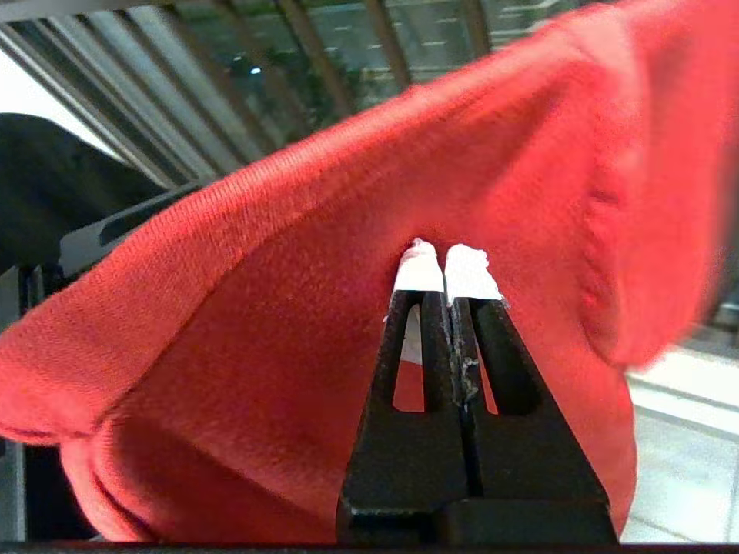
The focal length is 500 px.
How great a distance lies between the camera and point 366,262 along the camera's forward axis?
0.12 m

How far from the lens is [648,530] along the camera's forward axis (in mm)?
1043

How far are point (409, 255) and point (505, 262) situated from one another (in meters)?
0.04

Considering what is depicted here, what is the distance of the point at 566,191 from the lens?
14.4cm

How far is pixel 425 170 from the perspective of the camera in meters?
0.12

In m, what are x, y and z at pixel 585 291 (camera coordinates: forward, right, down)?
(0.167, 0.075, 0.005)

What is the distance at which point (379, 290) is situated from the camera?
12.8 centimetres

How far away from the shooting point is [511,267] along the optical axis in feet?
0.49

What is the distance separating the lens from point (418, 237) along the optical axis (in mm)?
130

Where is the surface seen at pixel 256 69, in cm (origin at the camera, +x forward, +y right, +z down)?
(82.3, -18.3, -34.0)

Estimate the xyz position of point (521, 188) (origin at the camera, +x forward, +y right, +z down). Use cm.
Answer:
(13.9, 4.3, -2.5)

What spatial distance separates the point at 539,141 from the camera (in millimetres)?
134

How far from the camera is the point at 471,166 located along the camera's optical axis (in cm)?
12.8
